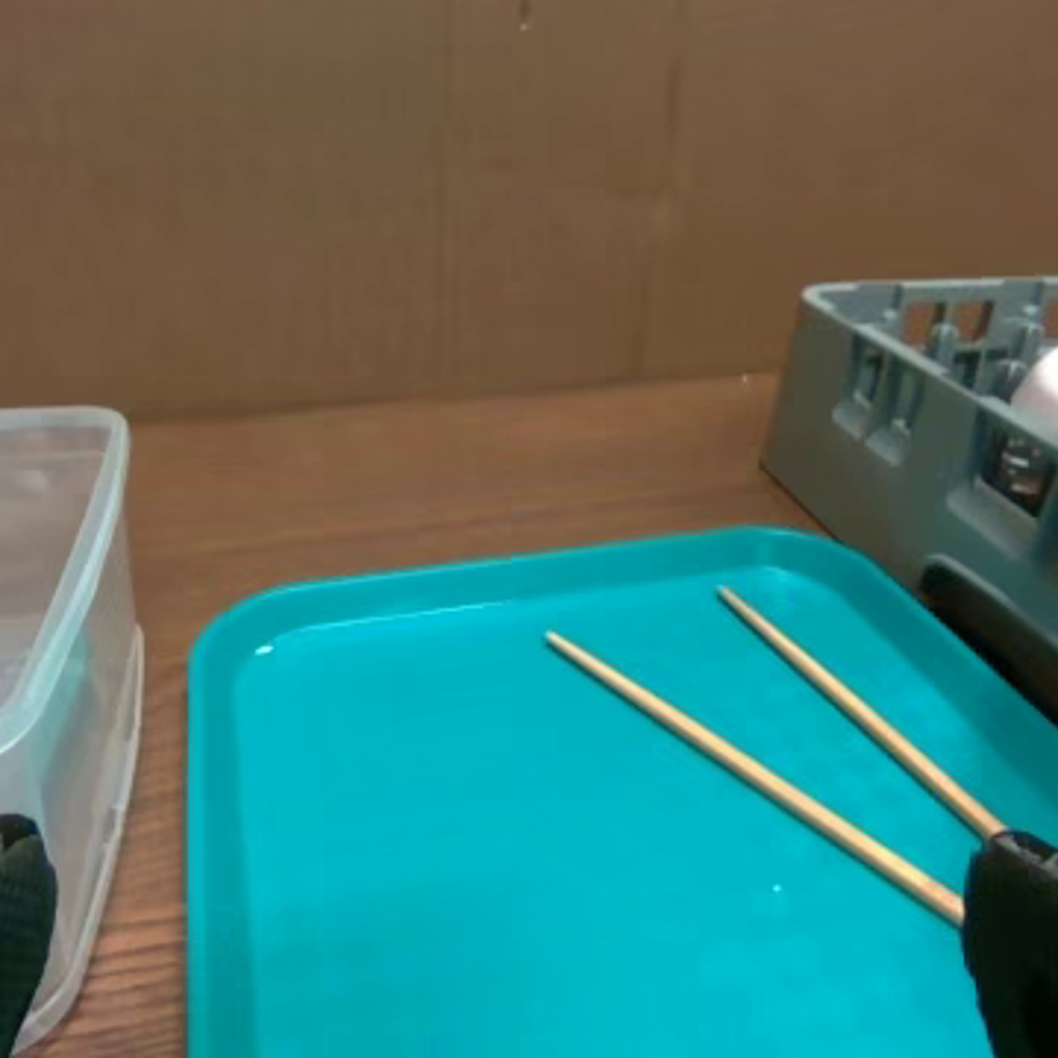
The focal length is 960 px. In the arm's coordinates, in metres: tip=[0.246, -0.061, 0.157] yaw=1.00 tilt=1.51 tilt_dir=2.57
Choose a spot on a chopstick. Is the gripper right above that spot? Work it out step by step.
Chopstick: at (671, 718)
Spot straight below the gripper: below the image
Gap right in the image ≈ 0.069 m
Gap up in the image ≈ 0.215 m
Image right, in the arm's axes = (cos(yaw), sin(yaw)) = (cos(1.00), sin(1.00)) = (0.540, 0.841)
Image up, in the arm's axes = (-sin(yaw), cos(yaw)) = (-0.841, 0.540)
Move = gap right × image right + gap up × image up = 0.069 × (0.540, 0.841) + 0.215 × (-0.841, 0.540) = (-0.144, 0.174) m
New position = tip + move = (0.246, -0.061) + (-0.144, 0.174) = (0.102, 0.113) m
Length of the move = √((-0.144)² + 0.174²) = 0.226 m
Lined up (within 0.02 m)? 0.226 ≥ 0.02, so no
